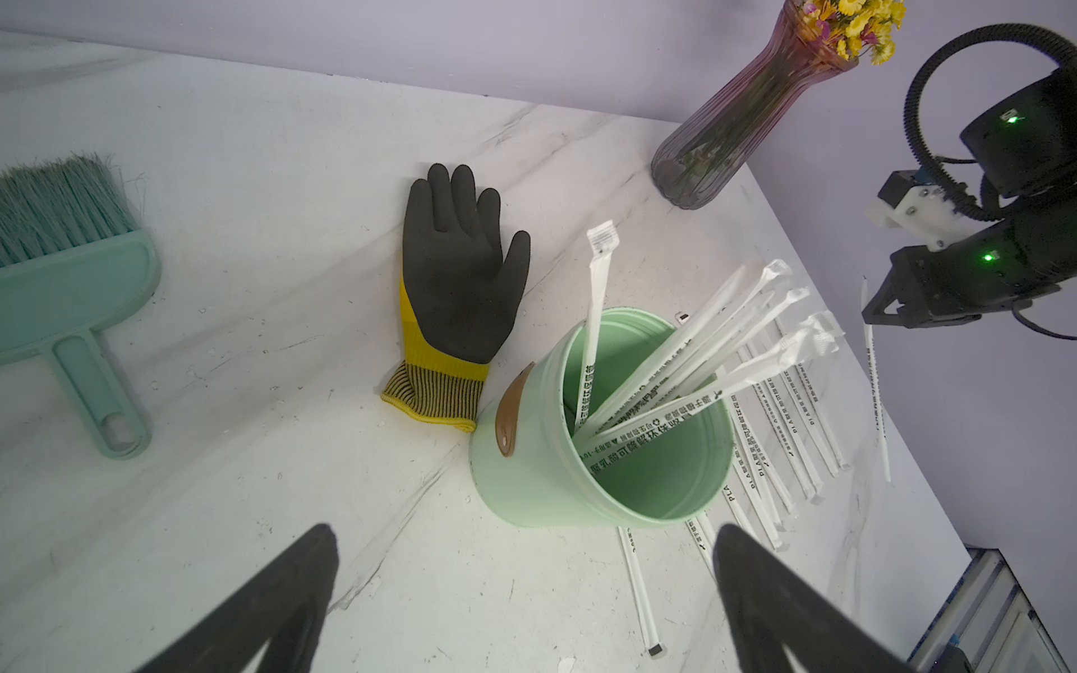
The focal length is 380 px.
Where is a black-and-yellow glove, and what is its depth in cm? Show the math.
Location: (461, 288)
Endpoints: (440, 423), (475, 185)
Span in the image = sqrt((475 - 440)^2 + (423 - 185)^2) = 241 px
Actual span ≈ 22.1 cm
Depth = focal length * actual span / span in the image = 380 * 22.1 / 241 = 34.8 cm
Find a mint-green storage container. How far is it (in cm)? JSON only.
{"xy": [536, 484], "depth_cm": 20.8}
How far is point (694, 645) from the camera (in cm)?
31.3
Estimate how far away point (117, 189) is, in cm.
26.9
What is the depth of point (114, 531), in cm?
20.8
